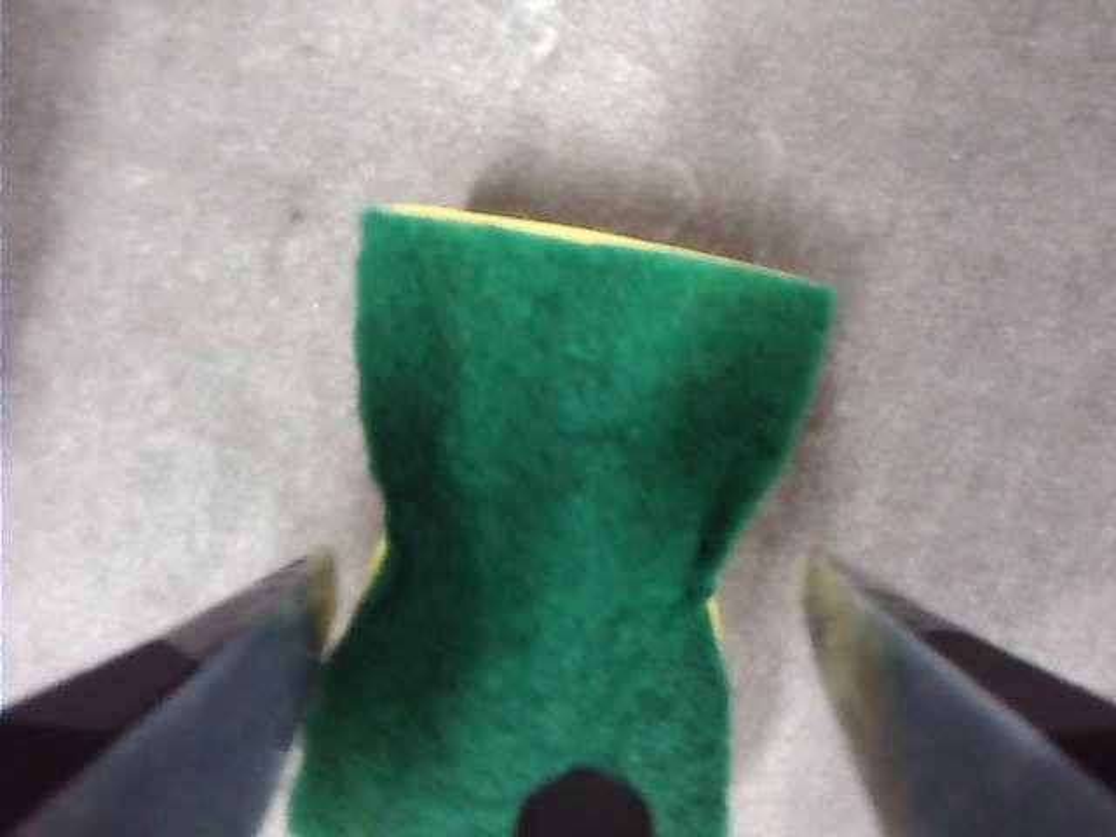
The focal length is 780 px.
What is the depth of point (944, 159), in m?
0.14
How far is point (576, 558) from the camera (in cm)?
11.2
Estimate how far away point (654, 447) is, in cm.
11.1
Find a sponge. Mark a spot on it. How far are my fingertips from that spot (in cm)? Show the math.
Where the fingertips would meet: pixel (571, 568), depth ≈ 13.4 cm
Sponge: pixel (576, 525), depth ≈ 11.2 cm
Ahead = object depth - fingertip depth = 11.2 - 13.4 = -2.2 cm
Right of the fingertips ≈ 0.1 cm
Down from the fingertips ≈ -1.0 cm
Straight-line distance = √(ahead² + right² + down²) = √((-2.2)² + 0.1² + (-1.0)²) = 2.4 cm
